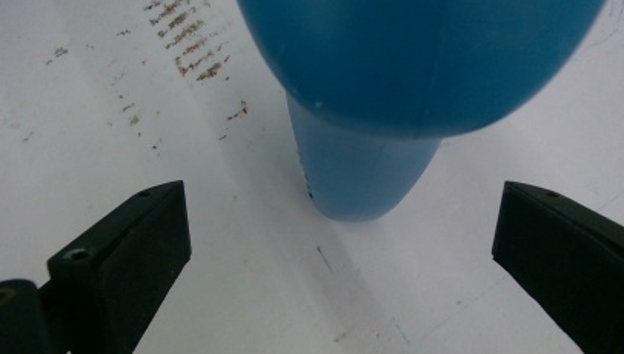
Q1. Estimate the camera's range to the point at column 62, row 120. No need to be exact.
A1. Around 20cm.

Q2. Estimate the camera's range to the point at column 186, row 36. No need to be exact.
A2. Around 21cm.

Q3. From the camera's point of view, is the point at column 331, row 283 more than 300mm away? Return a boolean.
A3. False

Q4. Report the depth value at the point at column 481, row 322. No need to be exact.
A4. Around 17cm.

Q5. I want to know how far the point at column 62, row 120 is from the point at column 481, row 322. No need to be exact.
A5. Around 27cm.

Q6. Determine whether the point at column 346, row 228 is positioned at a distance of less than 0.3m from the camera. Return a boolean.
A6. True

